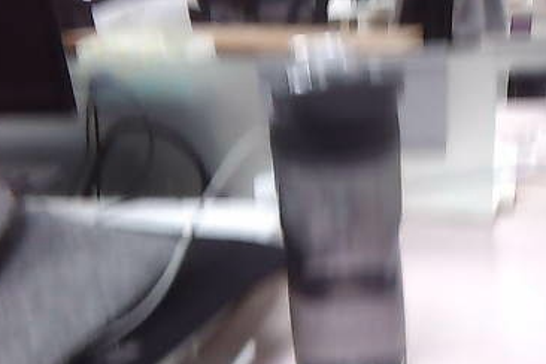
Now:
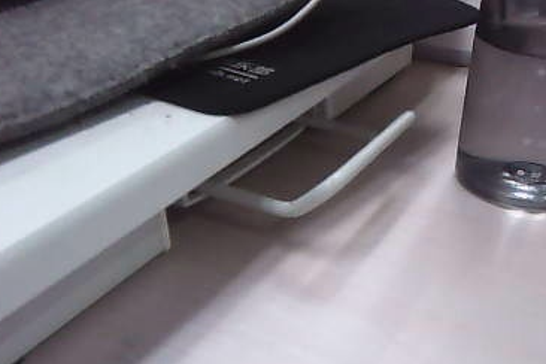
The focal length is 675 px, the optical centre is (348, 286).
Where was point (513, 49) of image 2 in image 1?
[314, 295]
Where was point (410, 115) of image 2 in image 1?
[252, 344]
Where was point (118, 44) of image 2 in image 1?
[18, 357]
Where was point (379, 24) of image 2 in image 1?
[219, 281]
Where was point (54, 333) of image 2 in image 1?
out of view
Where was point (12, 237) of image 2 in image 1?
out of view
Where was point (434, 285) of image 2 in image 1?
out of view
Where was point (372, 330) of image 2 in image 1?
out of view
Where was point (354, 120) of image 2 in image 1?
[216, 341]
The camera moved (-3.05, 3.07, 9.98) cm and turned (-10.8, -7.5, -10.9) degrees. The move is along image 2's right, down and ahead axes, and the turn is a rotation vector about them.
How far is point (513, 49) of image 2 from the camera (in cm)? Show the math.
In image 1: (314, 295)
Lens distortion: small
Corrected for the turn = (314, 295) rotated by (10.8, 7.5, 10.9) degrees = (414, 169)
Disparity in y = 169 - 49 = 120 px
Pixels from centre = 169 - 286 = -117 px
Depth = (focal length * move down - pixels from centre * move ahead) / disparity = (675 * 3.07 - (-117) * 9.98) / 120 = (2072.25 - (-1167.66)) / 120 = 3239.91 / 120 = 27.0 cm
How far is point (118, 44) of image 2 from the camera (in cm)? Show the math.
In image 1: (18, 357)
Lens distortion: small
Corrected for the turn = (18, 357) rotated by (10.8, 7.5, 10.9) degrees = (124, 177)
Disparity in y = 177 - 44 = 133 px
Pixels from centre = 177 - 286 = -109 px
Depth = (focal length * move down - pixels from centre * move ahead) / disparity = (675 * 3.07 - (-109) * 9.98) / 133 = (2072.25 - (-1087.82)) / 133 = 3160.07 / 133 = 23.8 cm
